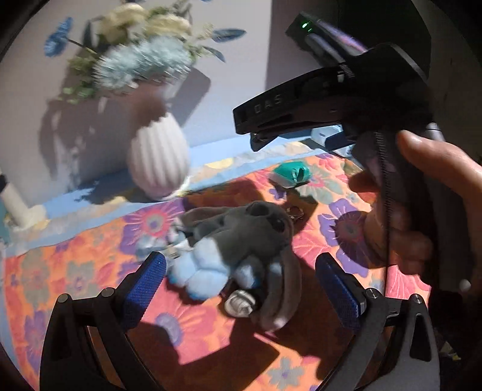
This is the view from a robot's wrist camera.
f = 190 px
I'd like the distance from the camera to the floral orange-and-purple quilted cloth @ x=90, y=271.
A: 4.6 inches
B: 3.3 inches
C: 6.5 inches
C
Where along the depth axis is the small teal soft pouch @ x=291, y=174, counting from the camera?
A: 21.2 inches
B: 97.7 inches
C: 9.9 inches
D: 45.6 inches
C
Guess the length of the small teal soft pouch @ x=291, y=174.
A: 4.6 inches
B: 0.7 inches
C: 2.4 inches
D: 1.3 inches
C
depth of the white ribbed ceramic vase @ x=159, y=156
A: 17.5 inches
B: 11.9 inches
C: 8.1 inches
D: 25.8 inches
C
